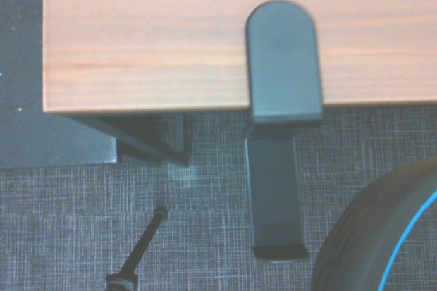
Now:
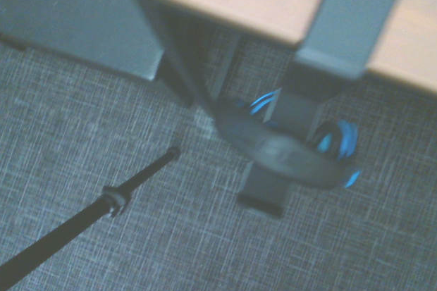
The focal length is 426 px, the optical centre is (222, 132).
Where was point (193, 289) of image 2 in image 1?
out of view
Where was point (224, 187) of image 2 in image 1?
[222, 227]
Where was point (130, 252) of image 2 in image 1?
out of view
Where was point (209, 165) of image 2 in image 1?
[200, 211]
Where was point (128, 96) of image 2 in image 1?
[96, 174]
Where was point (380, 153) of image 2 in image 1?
[354, 141]
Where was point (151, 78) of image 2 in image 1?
[114, 161]
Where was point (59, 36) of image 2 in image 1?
[7, 153]
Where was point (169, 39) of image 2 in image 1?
[118, 132]
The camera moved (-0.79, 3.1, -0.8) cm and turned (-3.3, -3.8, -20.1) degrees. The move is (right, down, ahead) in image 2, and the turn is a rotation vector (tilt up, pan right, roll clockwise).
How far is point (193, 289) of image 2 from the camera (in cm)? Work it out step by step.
In image 1: out of view, so can't triangulate
Depth ~ 96.8 cm
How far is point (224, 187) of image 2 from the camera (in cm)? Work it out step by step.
In image 1: (222, 227)
Lens distortion: small
Corrected for the turn = (222, 227) rotated by (3.3, 3.8, 20.1) degrees = (221, 201)
Parallax in y = 201 - 187 = 14 px
Pixels from centre = 201 - 132 = 69 px
Depth = (focal length * move down - pixels from centre * move ahead) / parallax = (426 * 3.1 - 69 * (-0.8)) / 14 = (1320.6 - (-55.2)) / 14 = 1375.8 / 14 = 98.3 cm
